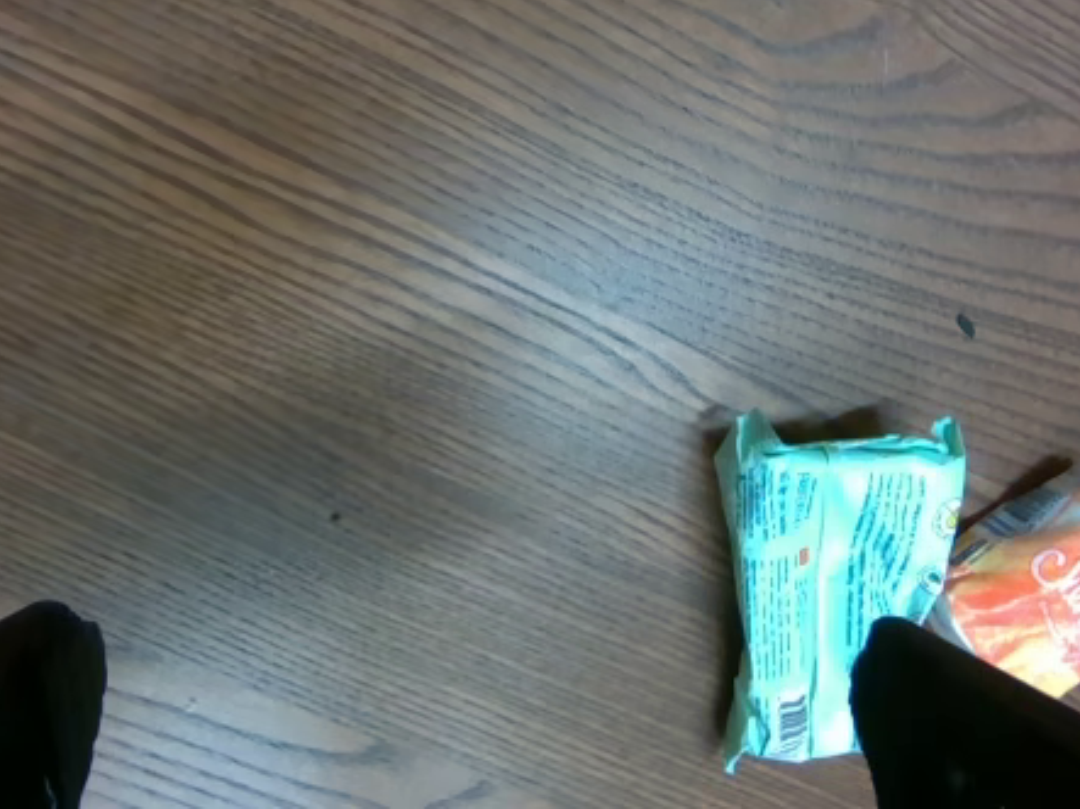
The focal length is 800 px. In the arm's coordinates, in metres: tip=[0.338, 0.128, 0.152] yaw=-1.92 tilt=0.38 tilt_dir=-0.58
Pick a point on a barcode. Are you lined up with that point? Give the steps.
Barcode: pixel (795, 707)
Going straight down, the gripper lands at: (421, 434)
Error right in the picture: about 0.118 m
Error up in the picture: about -0.086 m
Picture right, in the arm's axes = (cos(yaw), sin(yaw)) = (cos(-1.92), sin(-1.92)) = (-0.342, -0.940)
Picture up, in the arm's axes = (-sin(yaw), cos(yaw)) = (0.940, -0.342)
Move = error right * picture right + error up * picture up = 0.118 * (-0.342, -0.940) + (-0.086) * (0.940, -0.342) = (-0.121, -0.082) m
Target = tip + move = (0.338, 0.128) + (-0.121, -0.082) = (0.217, 0.046) m
Distance to move = sqrt((-0.121)^2 + (-0.082)^2) = 0.146 m
Lined up (within 0.02 m)? 0.146 >= 0.02, so no
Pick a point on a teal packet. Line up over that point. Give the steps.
Teal packet: pixel (844, 505)
Going straight down, the gripper lands at: (421, 434)
Error right in the picture: about 0.127 m
Error up in the picture: about -0.018 m
Picture right, in the arm's axes = (cos(yaw), sin(yaw)) = (cos(-1.92), sin(-1.92)) = (-0.342, -0.940)
Picture up, in the arm's axes = (-sin(yaw), cos(yaw)) = (0.940, -0.342)
Move = error right * picture right + error up * picture up = 0.127 * (-0.342, -0.940) + (-0.018) * (0.940, -0.342) = (-0.060, -0.113) m
Target = tip + move = (0.338, 0.128) + (-0.060, -0.113) = (0.278, 0.015) m
Distance to move = sqrt((-0.060)^2 + (-0.113)^2) = 0.128 m
Lined up to begin with (within 0.02 m)? 0.128 >= 0.02, so no
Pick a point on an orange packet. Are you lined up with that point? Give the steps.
Orange packet: pixel (1071, 578)
Going straight down, the gripper lands at: (421, 434)
Error right in the picture: about 0.205 m
Error up in the picture: about -0.042 m
Picture right, in the arm's axes = (cos(yaw), sin(yaw)) = (cos(-1.92), sin(-1.92)) = (-0.342, -0.940)
Picture up, in the arm's axes = (-sin(yaw), cos(yaw)) = (0.940, -0.342)
Move = error right * picture right + error up * picture up = 0.205 * (-0.342, -0.940) + (-0.042) * (0.940, -0.342) = (-0.110, -0.178) m
Target = tip + move = (0.338, 0.128) + (-0.110, -0.178) = (0.228, -0.050) m
Distance to move = sqrt((-0.110)^2 + (-0.178)^2) = 0.209 m
Lined up (within 0.02 m)? 0.209 >= 0.02, so no
